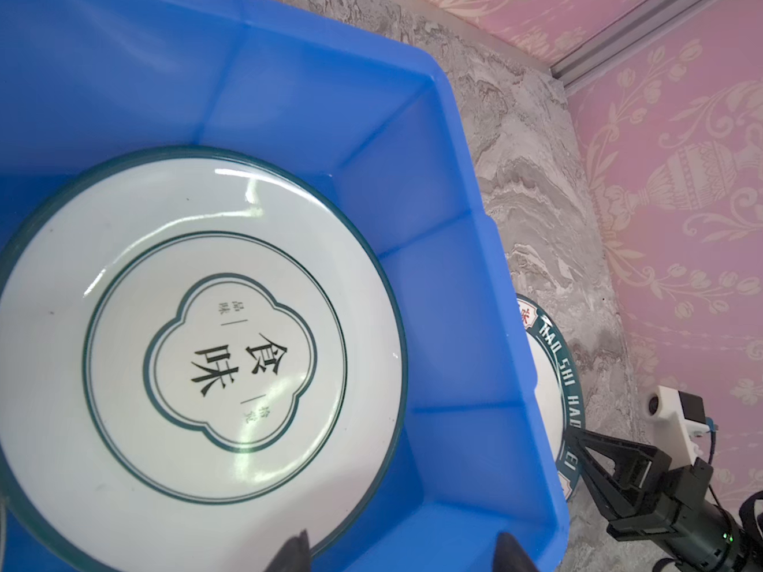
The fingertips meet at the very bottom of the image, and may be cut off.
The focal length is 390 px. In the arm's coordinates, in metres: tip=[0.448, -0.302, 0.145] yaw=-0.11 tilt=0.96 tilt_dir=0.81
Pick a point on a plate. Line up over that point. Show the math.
Plate: pixel (188, 347)
Going straight down, the gripper lands at: (242, 504)
Gap right in the image ≈ -0.028 m
Gap up in the image ≈ 0.062 m
Image right, in the arm's axes = (cos(yaw), sin(yaw)) = (cos(-0.11), sin(-0.11)) = (0.994, -0.110)
Image up, in the arm's axes = (-sin(yaw), cos(yaw)) = (0.110, 0.994)
Move = gap right · image right + gap up · image up = -0.028 · (0.994, -0.110) + 0.062 · (0.110, 0.994) = (-0.021, 0.065) m
Target = tip + move = (0.448, -0.302) + (-0.021, 0.065) = (0.427, -0.237) m
Length of the move = √((-0.021)² + 0.065²) = 0.068 m
Lined up before moving (within 0.02 m)? 0.068 ≥ 0.02, so no
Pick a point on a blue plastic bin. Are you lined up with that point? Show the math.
Blue plastic bin: pixel (3, 89)
Going straight down, the gripper lands at: (242, 504)
Gap right in the image ≈ -0.094 m
Gap up in the image ≈ 0.122 m
Image right, in the arm's axes = (cos(yaw), sin(yaw)) = (cos(-0.11), sin(-0.11)) = (0.994, -0.110)
Image up, in the arm's axes = (-sin(yaw), cos(yaw)) = (0.110, 0.994)
Move = gap right · image right + gap up · image up = -0.094 · (0.994, -0.110) + 0.122 · (0.110, 0.994) = (-0.080, 0.132) m
Target = tip + move = (0.448, -0.302) + (-0.080, 0.132) = (0.368, -0.170) m
Length of the move = √((-0.080)² + 0.132²) = 0.154 m
Lined up (within 0.02 m)? 0.154 ≥ 0.02, so no
